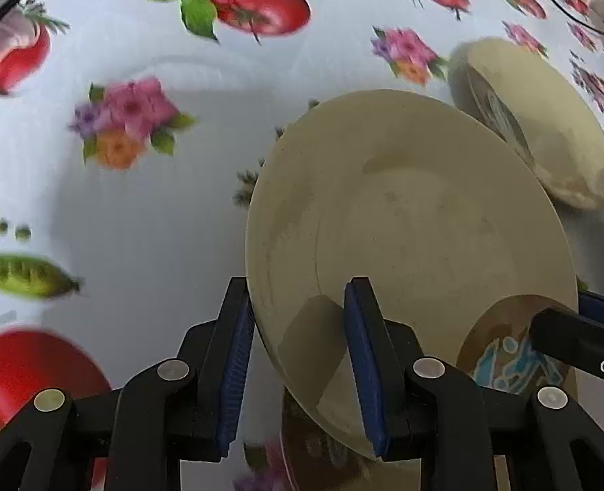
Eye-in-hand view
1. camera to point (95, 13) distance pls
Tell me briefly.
Close to 19.1cm.
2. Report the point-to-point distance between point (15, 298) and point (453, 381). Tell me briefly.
Close to 15.1cm.
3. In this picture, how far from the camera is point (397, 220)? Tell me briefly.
Its depth is about 15.2cm.
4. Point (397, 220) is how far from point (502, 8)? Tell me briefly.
approx 33.5cm
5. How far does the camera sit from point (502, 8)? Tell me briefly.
Looks like 33.3cm.
